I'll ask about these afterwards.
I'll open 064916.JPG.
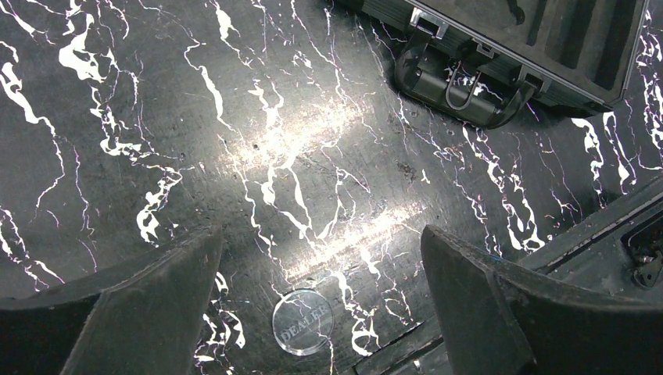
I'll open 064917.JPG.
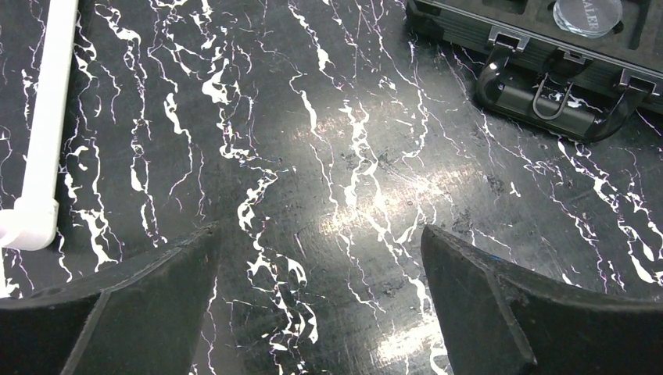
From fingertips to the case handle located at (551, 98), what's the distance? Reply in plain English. approx 334 mm
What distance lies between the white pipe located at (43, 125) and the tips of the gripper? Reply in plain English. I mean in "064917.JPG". Estimated at 362 mm.
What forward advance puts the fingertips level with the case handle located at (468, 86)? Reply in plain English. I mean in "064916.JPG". That'd be 239 mm.
